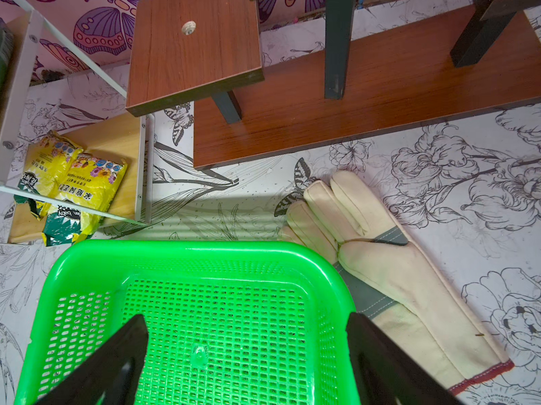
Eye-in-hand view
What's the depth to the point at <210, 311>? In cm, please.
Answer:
31.7 centimeters
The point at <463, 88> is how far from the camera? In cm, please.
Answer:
31.8 centimeters
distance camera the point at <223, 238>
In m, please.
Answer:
0.344 meters
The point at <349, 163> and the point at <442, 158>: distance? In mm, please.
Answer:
109 millimeters
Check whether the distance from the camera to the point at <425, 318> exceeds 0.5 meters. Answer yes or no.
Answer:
No
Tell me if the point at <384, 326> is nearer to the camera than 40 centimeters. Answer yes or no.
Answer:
Yes
